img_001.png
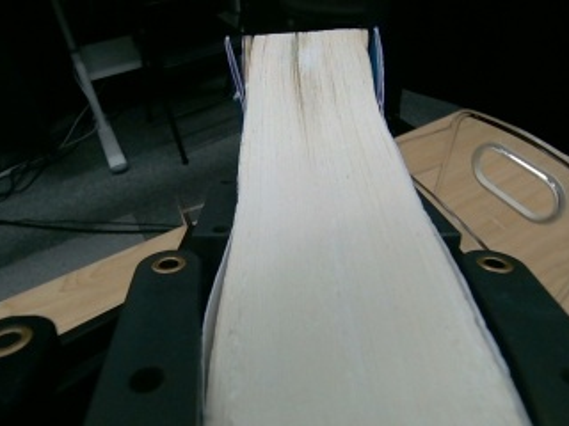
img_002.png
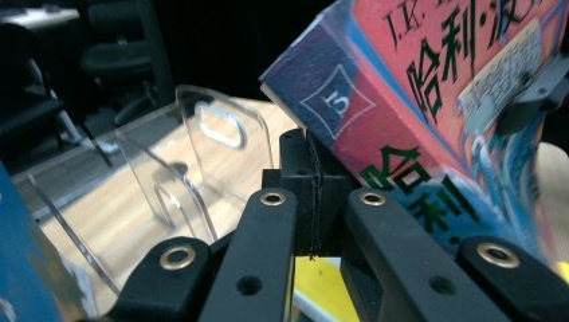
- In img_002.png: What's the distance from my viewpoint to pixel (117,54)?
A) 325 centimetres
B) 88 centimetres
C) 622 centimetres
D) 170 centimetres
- D
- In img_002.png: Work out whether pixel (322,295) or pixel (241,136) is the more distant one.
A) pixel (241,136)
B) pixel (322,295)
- A
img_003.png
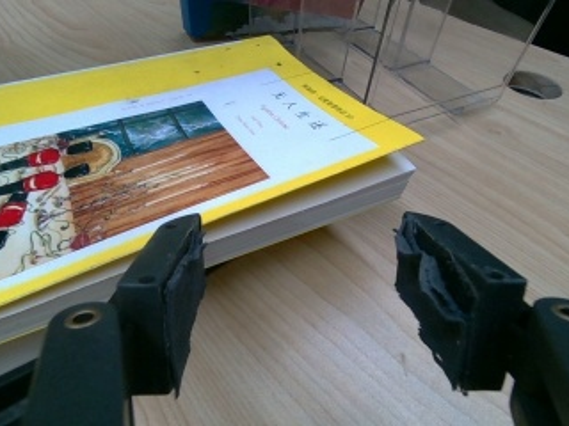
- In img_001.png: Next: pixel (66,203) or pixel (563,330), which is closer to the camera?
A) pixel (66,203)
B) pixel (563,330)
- B
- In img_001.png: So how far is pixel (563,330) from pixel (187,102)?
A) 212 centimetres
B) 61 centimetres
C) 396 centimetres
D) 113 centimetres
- A
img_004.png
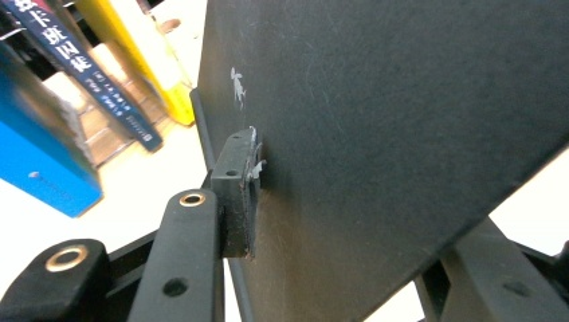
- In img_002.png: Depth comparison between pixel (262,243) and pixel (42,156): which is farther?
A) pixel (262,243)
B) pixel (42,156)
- B
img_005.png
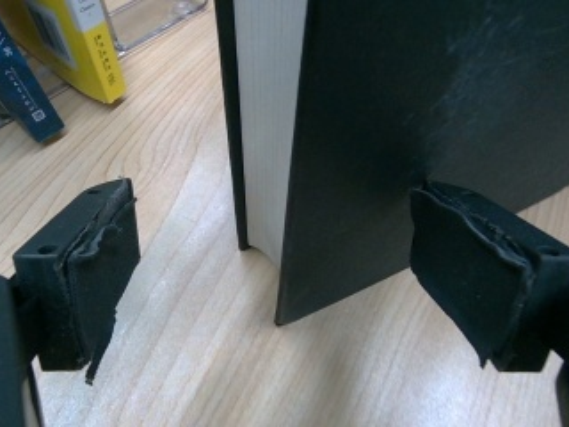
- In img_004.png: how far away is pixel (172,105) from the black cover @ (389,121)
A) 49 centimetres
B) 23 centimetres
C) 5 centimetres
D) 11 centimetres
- B
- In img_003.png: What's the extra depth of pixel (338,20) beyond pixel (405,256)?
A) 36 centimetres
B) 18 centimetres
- B
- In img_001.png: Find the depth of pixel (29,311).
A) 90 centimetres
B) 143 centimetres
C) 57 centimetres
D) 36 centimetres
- D
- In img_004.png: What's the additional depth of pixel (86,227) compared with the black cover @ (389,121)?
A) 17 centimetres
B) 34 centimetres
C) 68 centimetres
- A
